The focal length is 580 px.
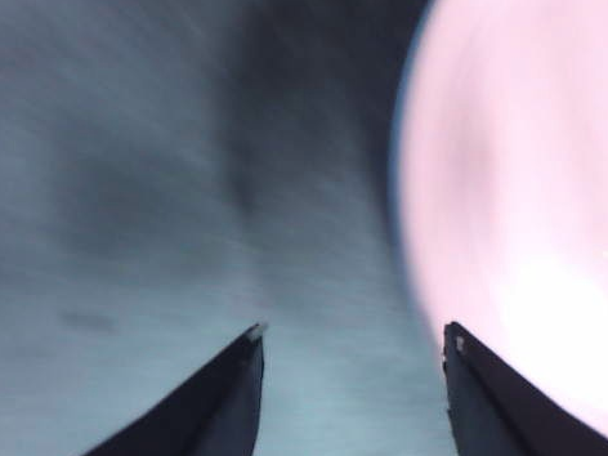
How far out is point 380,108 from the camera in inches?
6.84

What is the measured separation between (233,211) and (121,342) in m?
0.048

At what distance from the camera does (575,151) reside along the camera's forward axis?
177 mm

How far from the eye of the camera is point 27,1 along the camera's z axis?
0.529 ft

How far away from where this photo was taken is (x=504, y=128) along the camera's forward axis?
0.575 ft

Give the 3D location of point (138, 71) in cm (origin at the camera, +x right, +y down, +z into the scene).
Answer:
(-4.6, -4.4, 16.6)

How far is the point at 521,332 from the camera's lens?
0.181m

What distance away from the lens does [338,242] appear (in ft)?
0.576

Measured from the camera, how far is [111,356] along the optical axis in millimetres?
172

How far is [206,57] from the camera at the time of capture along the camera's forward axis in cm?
16.8

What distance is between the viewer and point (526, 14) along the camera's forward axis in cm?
17.1

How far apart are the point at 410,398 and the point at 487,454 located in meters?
0.090

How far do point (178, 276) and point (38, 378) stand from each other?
4.6 centimetres

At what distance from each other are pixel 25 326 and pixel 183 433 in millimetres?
103

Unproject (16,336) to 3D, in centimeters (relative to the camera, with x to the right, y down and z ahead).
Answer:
(-7.8, 2.9, 16.9)

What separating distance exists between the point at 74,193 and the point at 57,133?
17mm

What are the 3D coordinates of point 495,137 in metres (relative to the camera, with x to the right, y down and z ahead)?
(0.059, -0.028, 0.175)

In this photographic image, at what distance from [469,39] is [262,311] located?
3.97 inches
